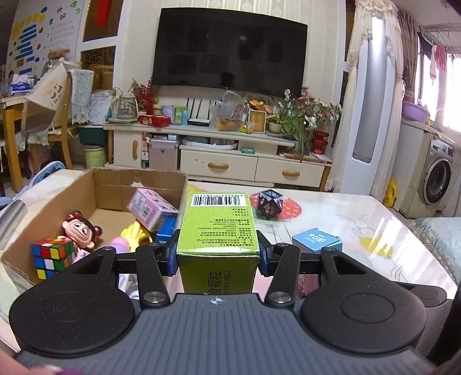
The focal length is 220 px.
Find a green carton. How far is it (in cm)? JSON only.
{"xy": [217, 219], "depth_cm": 13.4}
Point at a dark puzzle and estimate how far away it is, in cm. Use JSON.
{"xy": [269, 206], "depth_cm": 45.0}
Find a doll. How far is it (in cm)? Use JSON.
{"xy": [81, 231], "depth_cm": 27.4}
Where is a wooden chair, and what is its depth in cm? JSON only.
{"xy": [65, 126], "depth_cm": 119.4}
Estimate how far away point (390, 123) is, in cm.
110.5
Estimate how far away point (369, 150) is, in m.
1.245
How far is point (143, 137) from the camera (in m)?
1.374
